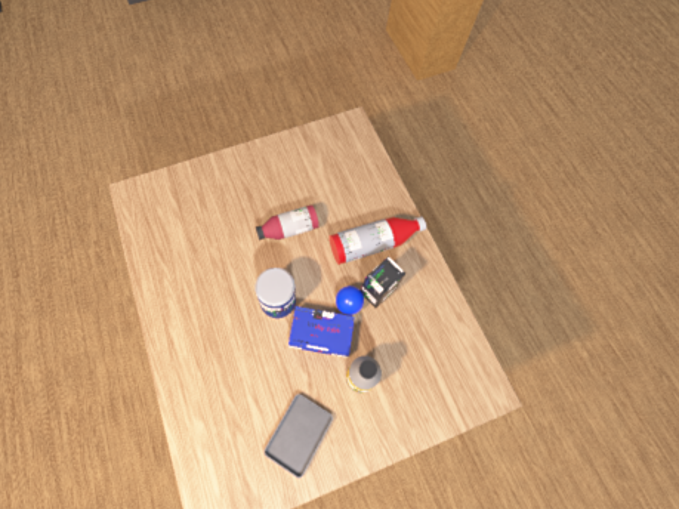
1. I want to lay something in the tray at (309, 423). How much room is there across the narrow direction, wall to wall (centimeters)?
8 cm
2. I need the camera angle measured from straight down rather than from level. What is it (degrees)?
21 degrees
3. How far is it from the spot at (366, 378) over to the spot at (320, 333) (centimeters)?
15 cm
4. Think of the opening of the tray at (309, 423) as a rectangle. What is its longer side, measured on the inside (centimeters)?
11 cm
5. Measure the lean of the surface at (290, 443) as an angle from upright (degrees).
90 degrees
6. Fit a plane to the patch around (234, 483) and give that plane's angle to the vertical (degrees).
90 degrees
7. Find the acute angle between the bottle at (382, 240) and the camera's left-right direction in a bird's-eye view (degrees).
19 degrees
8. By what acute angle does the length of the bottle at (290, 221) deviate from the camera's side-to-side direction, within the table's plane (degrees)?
20 degrees
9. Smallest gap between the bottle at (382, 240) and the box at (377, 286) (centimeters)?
4 cm
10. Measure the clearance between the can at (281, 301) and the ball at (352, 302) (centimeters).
8 cm
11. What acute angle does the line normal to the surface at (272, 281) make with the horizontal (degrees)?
90 degrees
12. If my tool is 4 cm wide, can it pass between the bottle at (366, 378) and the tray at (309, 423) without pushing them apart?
yes
